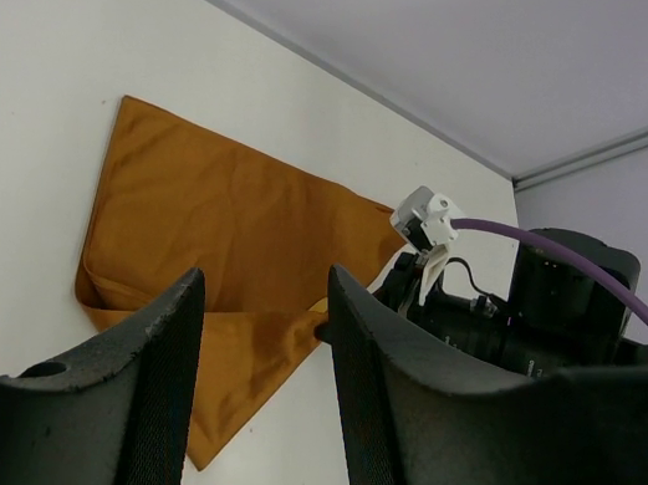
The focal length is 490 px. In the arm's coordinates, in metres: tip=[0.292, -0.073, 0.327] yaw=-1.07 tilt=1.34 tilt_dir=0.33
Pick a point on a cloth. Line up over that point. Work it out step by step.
Cloth: at (187, 198)
Going straight down, the gripper lands at: (38, 364)
Gap right in the picture ≈ 0.119 m
Gap up in the picture ≈ 0.175 m
Picture right, in the arm's axes = (cos(yaw), sin(yaw)) = (cos(-1.07), sin(-1.07)) = (0.480, -0.877)
Picture up, in the arm's axes = (-sin(yaw), cos(yaw)) = (0.877, 0.480)
Move = gap right × picture right + gap up × picture up = 0.119 × (0.480, -0.877) + 0.175 × (0.877, 0.480) = (0.211, -0.020) m
Goal = tip + move = (0.292, -0.073) + (0.211, -0.020) = (0.503, -0.093) m
Length of the move = √(0.211² + (-0.020)²) = 0.212 m
Lined up to begin with (within 0.02 m)? 0.212 ≥ 0.02, so no
